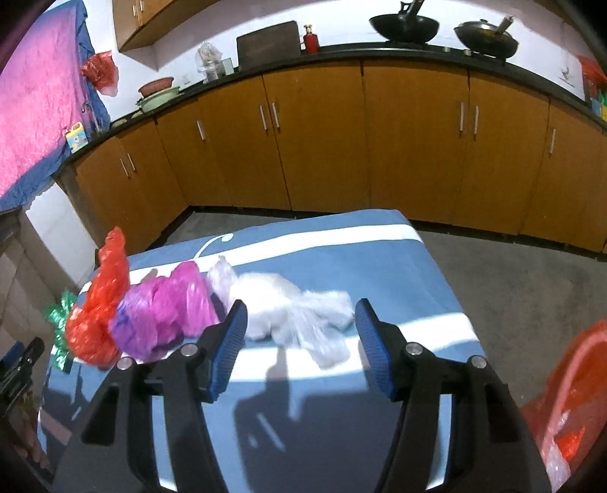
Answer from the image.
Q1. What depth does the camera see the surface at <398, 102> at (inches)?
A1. 25.1 in

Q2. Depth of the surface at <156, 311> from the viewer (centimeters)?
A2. 16.3 cm

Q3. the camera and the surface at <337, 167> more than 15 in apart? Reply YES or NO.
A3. YES

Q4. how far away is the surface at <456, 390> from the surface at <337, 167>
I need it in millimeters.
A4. 928 mm

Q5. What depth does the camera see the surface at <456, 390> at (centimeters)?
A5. 5.9 cm

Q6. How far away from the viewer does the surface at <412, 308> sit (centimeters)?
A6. 17.8 cm

